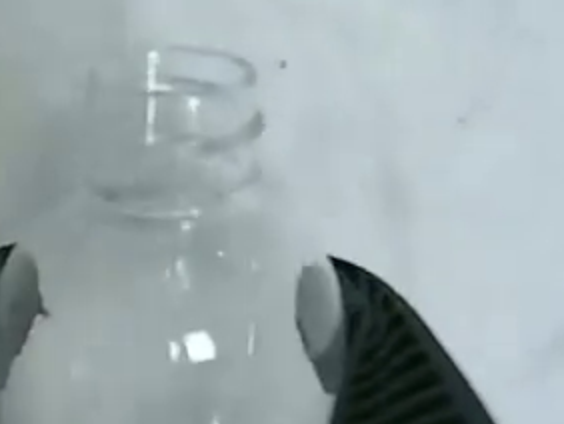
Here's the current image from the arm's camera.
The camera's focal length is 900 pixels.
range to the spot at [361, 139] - 13.0 cm
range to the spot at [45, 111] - 12.4 cm
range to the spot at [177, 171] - 12.4 cm
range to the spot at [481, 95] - 12.9 cm
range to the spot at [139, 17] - 12.0 cm
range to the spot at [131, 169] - 12.3 cm
